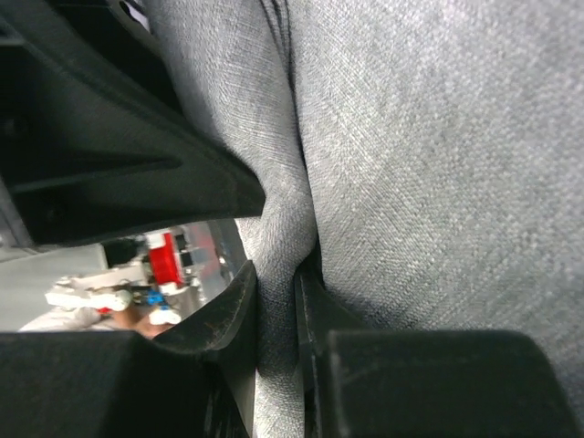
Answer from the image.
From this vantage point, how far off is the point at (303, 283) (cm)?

11.4 centimeters

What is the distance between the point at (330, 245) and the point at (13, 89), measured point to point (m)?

0.103 meters

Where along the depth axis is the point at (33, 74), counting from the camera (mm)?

97 millimeters

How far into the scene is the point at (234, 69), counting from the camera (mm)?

110 millimeters

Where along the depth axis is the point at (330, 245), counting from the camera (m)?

0.118 meters

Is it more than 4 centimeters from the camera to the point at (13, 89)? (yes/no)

yes

